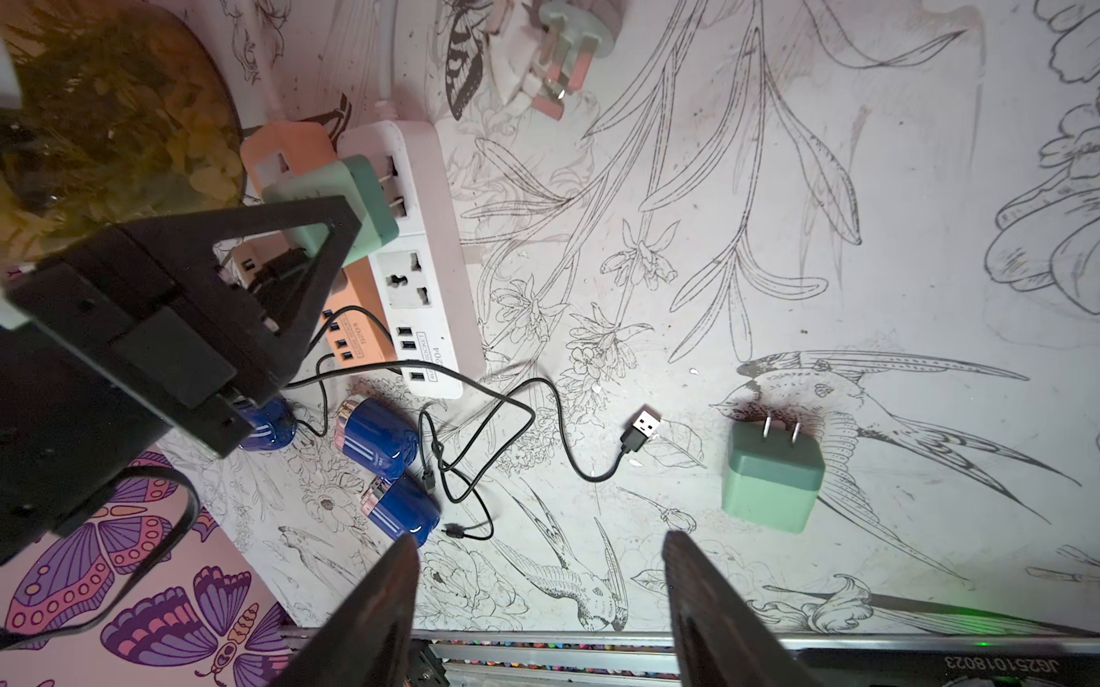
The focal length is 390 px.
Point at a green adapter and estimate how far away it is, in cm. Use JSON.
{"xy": [777, 464], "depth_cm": 19.3}
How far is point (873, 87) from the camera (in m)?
0.15
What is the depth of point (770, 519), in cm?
20.7
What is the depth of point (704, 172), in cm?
18.3
